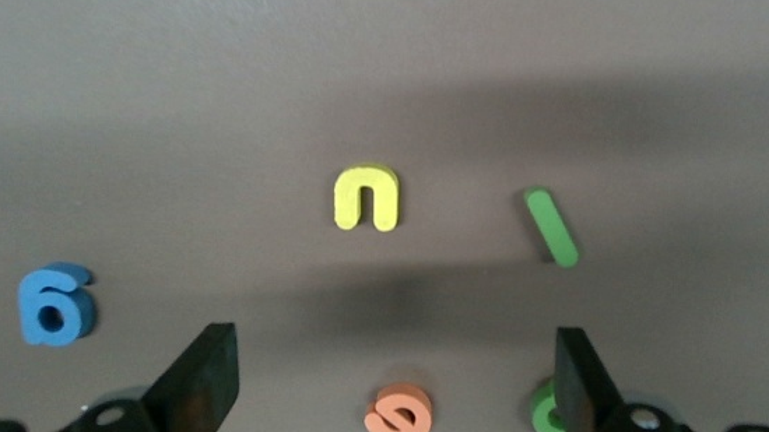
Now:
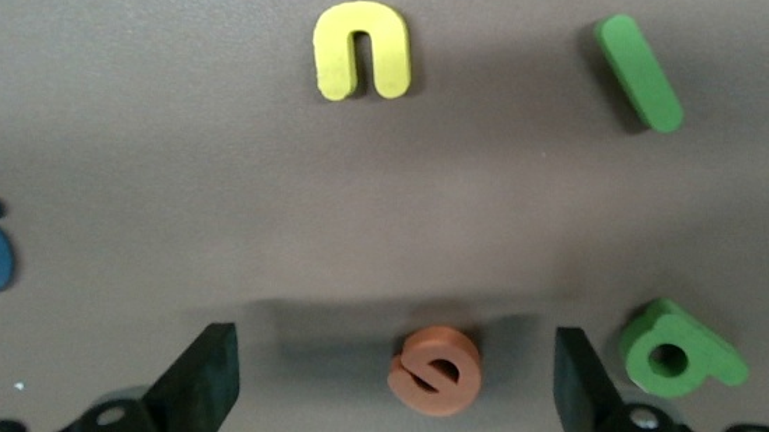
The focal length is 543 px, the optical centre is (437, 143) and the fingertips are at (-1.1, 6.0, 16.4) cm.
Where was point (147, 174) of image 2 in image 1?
[204, 263]
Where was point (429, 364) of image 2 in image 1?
[395, 410]
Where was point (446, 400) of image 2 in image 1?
out of view
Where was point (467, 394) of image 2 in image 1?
out of view
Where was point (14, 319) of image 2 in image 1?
[89, 357]
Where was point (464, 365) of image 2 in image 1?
[420, 413]
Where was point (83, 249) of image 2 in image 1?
[147, 312]
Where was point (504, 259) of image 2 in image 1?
[452, 340]
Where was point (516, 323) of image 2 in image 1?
[457, 386]
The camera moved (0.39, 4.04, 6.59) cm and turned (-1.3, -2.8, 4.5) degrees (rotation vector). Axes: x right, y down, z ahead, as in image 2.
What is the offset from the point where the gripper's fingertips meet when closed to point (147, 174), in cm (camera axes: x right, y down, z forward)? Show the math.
Same point in image 1: (204, 263)
Lens distortion: small
Corrected for the turn = (204, 263) rotated by (1.3, 2.8, -4.5) degrees = (245, 264)
Shift in x = 245 − 147 = 98 px
Pixels from centre = 245 − 437 = -192 px
Depth = (focal length × move right − pixels from centre × move ahead) / shift = (543 × 0.39 − (-192) × 6.59) / 98 = (211.77 − (-1265.28)) / 98 = 1477.05 / 98 = 15.1 cm
Right of the camera = (x − centre x) × depth / focal length = (147 − 437) × 15.1 / 543 = -8.1 cm
Down from the camera = (y − centre y) × depth / focal length = (174 − 143) × 15.1 / 543 = 0.9 cm
From the fingertips = (right, down, depth) − fingertips = (-8.1, 0.9, 15.1) − (-1.1, 6.0, 16.4) = (-7.0, -5.1, -1.3) cm
Would closing now pinch that exact spot? no
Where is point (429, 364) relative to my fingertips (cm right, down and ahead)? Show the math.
Same point in image 1: (395, 410)
Lens distortion: small
Corrected for the turn = (395, 410) rotated by (1.3, 2.8, -4.5) degrees = (442, 396)
Shift in y = 396 − 364 = 32 px
Pixels from centre = 396 − 143 = 253 px
Depth = (focal length × move down − pixels from centre × move ahead) / shift = (543 × 4.04 − 253 × 6.59) / 32 = (2193.72 − 1667.27) / 32 = 526.45 / 32 = 16.5 cm
Right of the camera = (x − centre x) × depth / focal length = (429 − 437) × 16.5 / 543 = -0.2 cm
Down from the camera = (y − centre y) × depth / focal length = (364 − 143) × 16.5 / 543 = 6.7 cm
From the fingertips = (right, down, depth) − fingertips = (-0.2, 6.7, 16.5) − (-1.1, 6.0, 16.4) = (0.9, 0.7, 0.1) cm
Would closing now pinch that exact spot? yes
